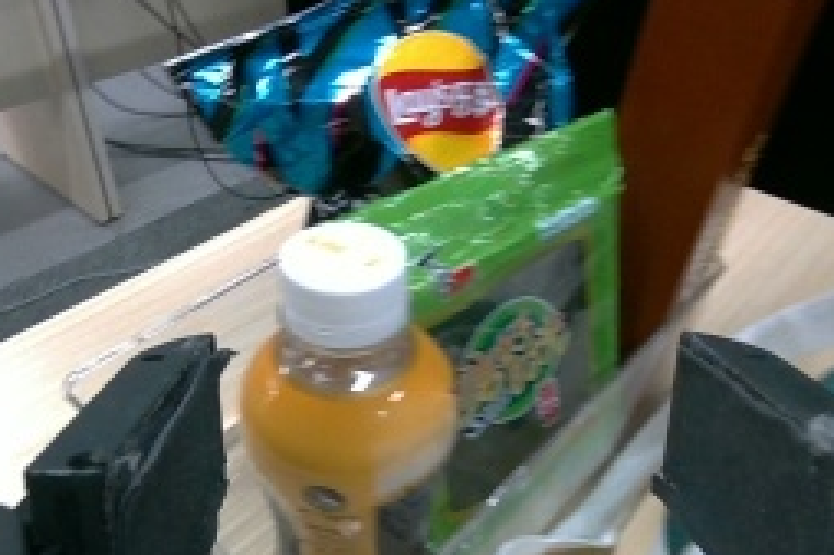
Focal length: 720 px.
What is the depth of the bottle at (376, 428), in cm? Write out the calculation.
Actual size: about 5.4 cm
Edge pixels: (244, 428), (454, 428)
Apparent size = 454 - 244 = 210 px
Depth = focal length * actual size / apparent size = 720 * 5.4 / 210 = 18.5 cm
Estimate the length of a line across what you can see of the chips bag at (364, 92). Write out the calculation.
Actual size: about 15.2 cm
Edge pixels: (229, 147), (583, 6)
Apparent size = sqrt((583 - 229)^2 + (147 - 6)^2) = 381 px
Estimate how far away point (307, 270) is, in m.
0.162
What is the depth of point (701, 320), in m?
0.424
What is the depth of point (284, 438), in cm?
17.7
